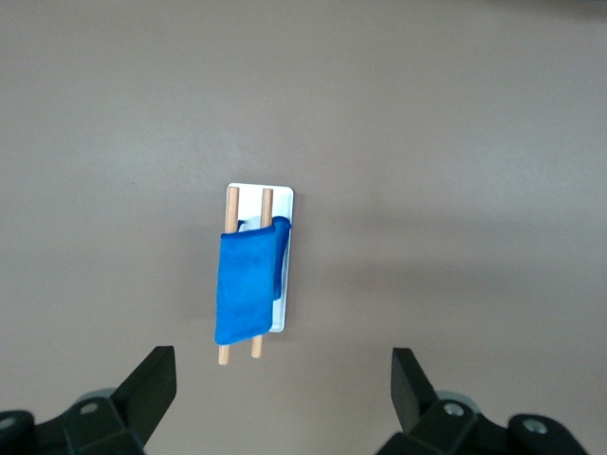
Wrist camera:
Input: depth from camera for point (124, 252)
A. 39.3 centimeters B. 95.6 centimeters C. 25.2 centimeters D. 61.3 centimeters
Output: D. 61.3 centimeters
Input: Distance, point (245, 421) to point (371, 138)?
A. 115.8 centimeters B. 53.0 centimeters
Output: B. 53.0 centimeters
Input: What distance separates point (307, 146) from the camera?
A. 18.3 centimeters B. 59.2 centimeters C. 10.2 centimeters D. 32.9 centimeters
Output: B. 59.2 centimeters
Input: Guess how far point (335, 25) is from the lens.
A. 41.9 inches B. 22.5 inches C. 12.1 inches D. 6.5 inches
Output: B. 22.5 inches
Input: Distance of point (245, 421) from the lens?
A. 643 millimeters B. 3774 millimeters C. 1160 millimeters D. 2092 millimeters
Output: A. 643 millimeters
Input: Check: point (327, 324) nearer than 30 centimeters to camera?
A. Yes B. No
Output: B. No
